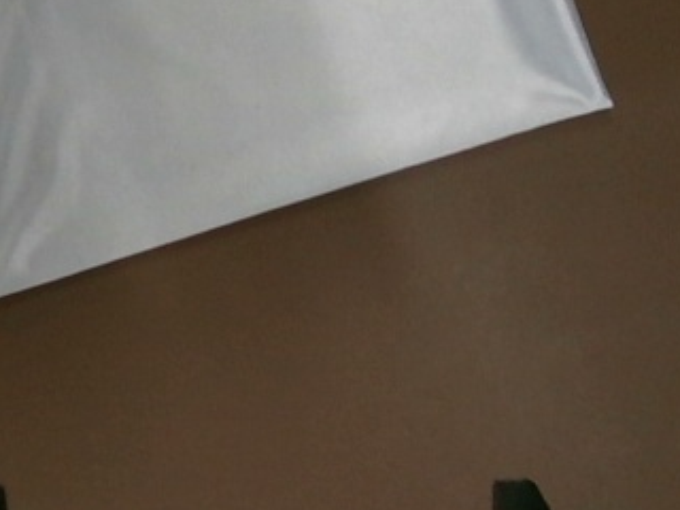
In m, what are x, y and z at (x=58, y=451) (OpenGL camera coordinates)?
(-0.176, -0.122, -0.516)

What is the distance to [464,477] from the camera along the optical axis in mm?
503

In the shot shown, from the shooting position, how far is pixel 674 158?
1.598ft

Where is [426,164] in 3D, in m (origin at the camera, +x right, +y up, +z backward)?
(0.051, 0.055, -0.495)

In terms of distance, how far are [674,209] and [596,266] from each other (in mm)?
57

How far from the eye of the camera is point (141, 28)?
50.0cm

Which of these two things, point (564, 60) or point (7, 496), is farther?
point (7, 496)

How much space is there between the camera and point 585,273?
1.618 ft

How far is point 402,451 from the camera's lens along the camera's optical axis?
50.4cm

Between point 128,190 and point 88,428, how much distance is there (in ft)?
0.494

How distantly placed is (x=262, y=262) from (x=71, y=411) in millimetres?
153

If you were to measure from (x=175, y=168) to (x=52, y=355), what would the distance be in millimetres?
141

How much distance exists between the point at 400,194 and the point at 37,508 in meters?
0.300

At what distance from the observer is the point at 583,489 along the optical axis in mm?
500

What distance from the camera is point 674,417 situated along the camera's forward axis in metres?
0.495

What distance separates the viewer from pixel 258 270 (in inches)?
19.83

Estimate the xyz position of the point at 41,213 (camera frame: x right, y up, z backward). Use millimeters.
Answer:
(-188, 26, -509)

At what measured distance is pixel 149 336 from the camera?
0.509m

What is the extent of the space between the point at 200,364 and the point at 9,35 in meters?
0.241
